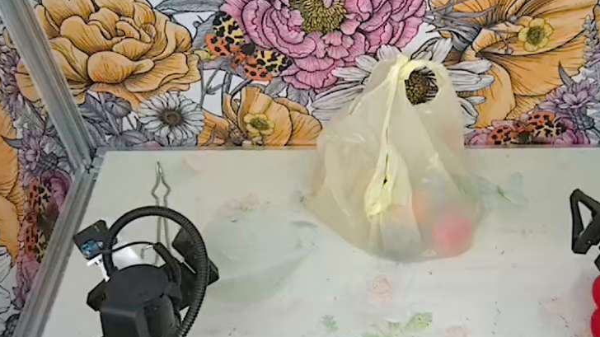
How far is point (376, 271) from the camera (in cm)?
106.4
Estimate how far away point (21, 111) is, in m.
1.06
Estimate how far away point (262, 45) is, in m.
1.10
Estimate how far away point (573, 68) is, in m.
1.14
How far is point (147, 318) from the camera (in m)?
0.59
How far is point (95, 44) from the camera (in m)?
1.09
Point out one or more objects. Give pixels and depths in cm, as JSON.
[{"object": "translucent yellowish plastic bag", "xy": [395, 175], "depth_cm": 93.1}]
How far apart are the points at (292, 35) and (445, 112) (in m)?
0.32
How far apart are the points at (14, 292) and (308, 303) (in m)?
0.49
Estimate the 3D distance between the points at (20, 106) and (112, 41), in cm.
18.8
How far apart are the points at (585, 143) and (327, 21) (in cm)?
59.5
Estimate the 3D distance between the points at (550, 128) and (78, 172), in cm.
95.5
